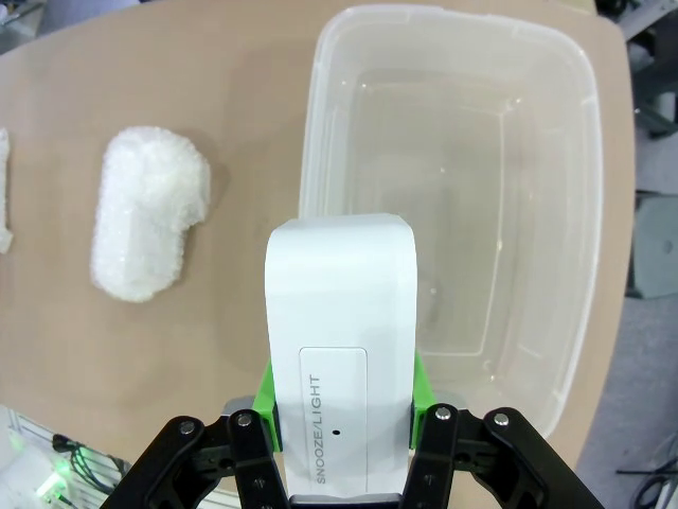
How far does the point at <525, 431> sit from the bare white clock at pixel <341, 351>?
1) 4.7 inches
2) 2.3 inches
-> 2)
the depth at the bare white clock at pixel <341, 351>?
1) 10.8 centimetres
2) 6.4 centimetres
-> 1)
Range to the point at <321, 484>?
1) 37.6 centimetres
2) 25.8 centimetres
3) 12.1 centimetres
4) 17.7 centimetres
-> 3)
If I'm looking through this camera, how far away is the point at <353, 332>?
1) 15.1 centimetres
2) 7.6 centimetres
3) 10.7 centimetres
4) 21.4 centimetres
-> 3)
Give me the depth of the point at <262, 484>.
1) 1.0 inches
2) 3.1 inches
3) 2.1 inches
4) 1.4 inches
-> 2)
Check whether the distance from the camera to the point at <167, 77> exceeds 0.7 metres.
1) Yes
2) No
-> 2)
